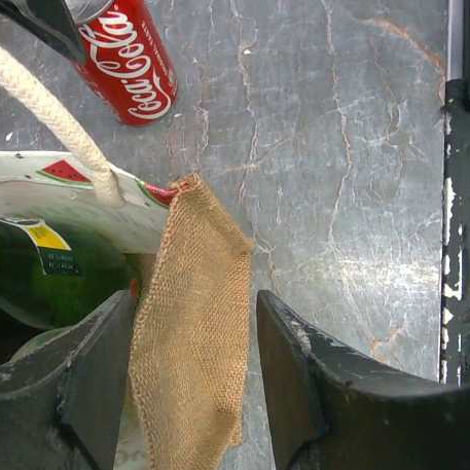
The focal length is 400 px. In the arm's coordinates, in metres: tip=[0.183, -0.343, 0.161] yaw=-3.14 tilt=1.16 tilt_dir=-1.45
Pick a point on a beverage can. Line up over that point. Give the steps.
Beverage can: pixel (128, 71)
Where the gripper would land: (241, 322)
Gap right in the picture ~ -0.064 m
Gap up in the picture ~ 0.165 m
Picture right, in the arm's axes = (cos(yaw), sin(yaw)) = (cos(-3.14), sin(-3.14)) = (-1.000, -0.002)
Picture up, in the arm's axes = (-sin(yaw), cos(yaw)) = (0.002, -1.000)
Move = gap right * picture right + gap up * picture up = -0.064 * (-1.000, -0.002) + 0.165 * (0.002, -1.000) = (0.064, -0.165) m
New position = tip + move = (0.183, -0.343) + (0.064, -0.165) = (0.247, -0.508) m
Distance to move = sqrt(0.064**2 + (-0.165)**2) = 0.177 m
Already lined up (within 0.02 m)? 0.177 >= 0.02, so no
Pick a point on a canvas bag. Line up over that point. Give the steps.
Canvas bag: pixel (189, 345)
Where the gripper would land: (241, 322)
Gap right in the picture ~ -0.019 m
Gap up in the picture ~ -0.015 m
Picture right, in the arm's axes = (cos(yaw), sin(yaw)) = (cos(-3.14), sin(-3.14)) = (-1.000, -0.002)
Picture up, in the arm's axes = (-sin(yaw), cos(yaw)) = (0.002, -1.000)
Move = gap right * picture right + gap up * picture up = -0.019 * (-1.000, -0.002) + (-0.015) * (0.002, -1.000) = (0.019, 0.015) m
New position = tip + move = (0.183, -0.343) + (0.019, 0.015) = (0.202, -0.328) m
Distance to move = sqrt(0.019**2 + 0.015**2) = 0.024 m
Already lined up (within 0.02 m)? 0.024 >= 0.02, so no
